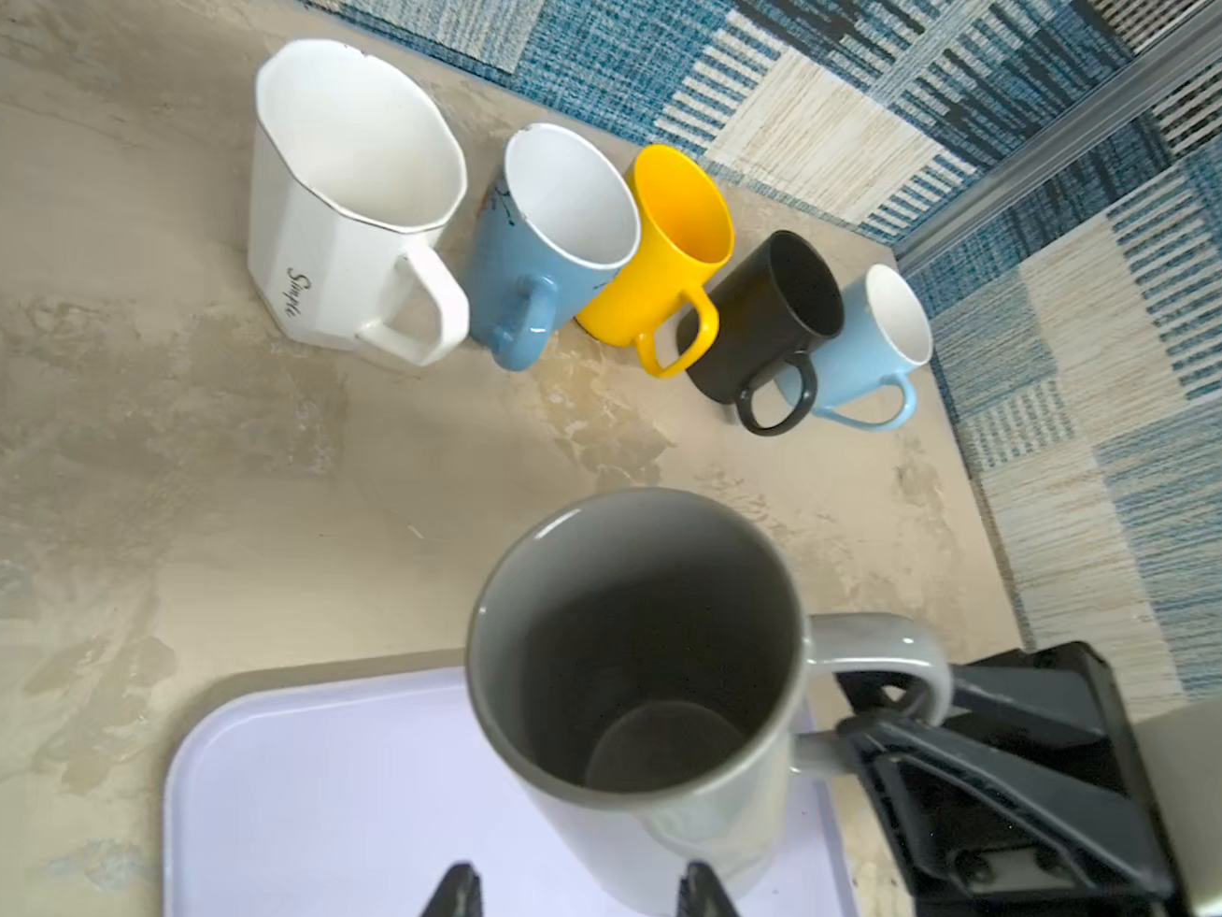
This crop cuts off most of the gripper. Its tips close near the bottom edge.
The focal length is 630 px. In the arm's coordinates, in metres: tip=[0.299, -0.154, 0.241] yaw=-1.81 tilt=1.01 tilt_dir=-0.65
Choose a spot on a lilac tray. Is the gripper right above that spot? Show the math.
Lilac tray: at (338, 788)
Going straight down, the gripper lands at: (316, 865)
Offset right in the picture ≈ 0.004 m
Offset up in the picture ≈ 0.029 m
Picture right, in the arm's axes = (cos(yaw), sin(yaw)) = (cos(-1.81), sin(-1.81)) = (-0.237, -0.972)
Picture up, in the arm's axes = (-sin(yaw), cos(yaw)) = (0.972, -0.237)
Move = offset right × picture right + offset up × picture up = 0.004 × (-0.237, -0.972) + 0.029 × (0.972, -0.237) = (0.027, -0.011) m
Goal = tip + move = (0.299, -0.154) + (0.027, -0.011) = (0.326, -0.165) m
Distance to move = √(0.027² + (-0.011)²) = 0.029 m
Lined up (within 0.02 m)? 0.029 ≥ 0.02, so no
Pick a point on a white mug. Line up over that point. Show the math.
White mug: at (357, 184)
Going straight down, the gripper lands at: (316, 865)
Offset right in the picture ≈ -0.041 m (measured parallel to the ground, though from here the point appears right of the landing spot)
Offset up in the picture ≈ 0.273 m
Picture right, in the arm's axes = (cos(yaw), sin(yaw)) = (cos(-1.81), sin(-1.81)) = (-0.237, -0.972)
Picture up, in the arm's axes = (-sin(yaw), cos(yaw)) = (0.972, -0.237)
Move = offset right × picture right + offset up × picture up = -0.041 × (-0.237, -0.972) + 0.273 × (0.972, -0.237) = (0.275, -0.025) m
Goal = tip + move = (0.299, -0.154) + (0.275, -0.025) = (0.574, -0.179) m
Distance to move = √(0.275² + (-0.025)²) = 0.276 m
Lined up before the move (within 0.02 m)? 0.276 ≥ 0.02, so no
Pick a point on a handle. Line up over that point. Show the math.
Handle: at (419, 352)
Going straight down, the gripper lands at: (316, 865)
Offset right in the picture ≈ -0.002 m
Offset up in the picture ≈ 0.200 m
Picture right, in the arm's axes = (cos(yaw), sin(yaw)) = (cos(-1.81), sin(-1.81)) = (-0.237, -0.972)
Picture up, in the arm's axes = (-sin(yaw), cos(yaw)) = (0.972, -0.237)
Move = offset right × picture right + offset up × picture up = -0.002 × (-0.237, -0.972) + 0.200 × (0.972, -0.237) = (0.195, -0.045) m
Goal = tip + move = (0.299, -0.154) + (0.195, -0.045) = (0.494, -0.199) m
Distance to move = √(0.195² + (-0.045)²) = 0.200 m
Lined up before the move (within 0.02 m)? 0.200 ≥ 0.02, so no
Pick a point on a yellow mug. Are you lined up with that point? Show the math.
Yellow mug: at (625, 306)
Going straight down, the gripper lands at: (316, 865)
Offset right in the picture ≈ 0.125 m
Offset up in the picture ≈ 0.300 m
Picture right, in the arm's axes = (cos(yaw), sin(yaw)) = (cos(-1.81), sin(-1.81)) = (-0.237, -0.972)
Picture up, in the arm's axes = (-sin(yaw), cos(yaw)) = (0.972, -0.237)
Move = offset right × picture right + offset up × picture up = 0.125 × (-0.237, -0.972) + 0.300 × (0.972, -0.237) = (0.262, -0.193) m
Goal = tip + move = (0.299, -0.154) + (0.262, -0.193) = (0.561, -0.347) m
Distance to move = √(0.262² + (-0.193)²) = 0.325 m
Lined up (within 0.02 m)? 0.325 ≥ 0.02, so no
